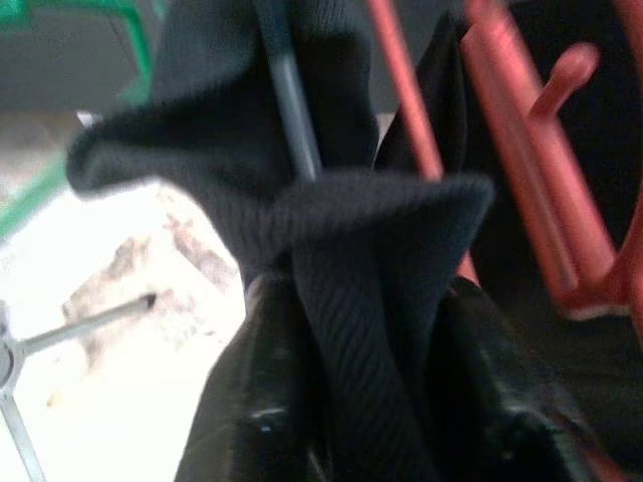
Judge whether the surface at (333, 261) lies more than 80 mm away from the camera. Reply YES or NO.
NO
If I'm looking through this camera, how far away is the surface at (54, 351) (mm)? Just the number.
810
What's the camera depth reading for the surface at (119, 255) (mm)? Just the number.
919
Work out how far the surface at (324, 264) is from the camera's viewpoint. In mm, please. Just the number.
60
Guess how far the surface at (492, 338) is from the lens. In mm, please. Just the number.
61
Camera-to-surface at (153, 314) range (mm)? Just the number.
842
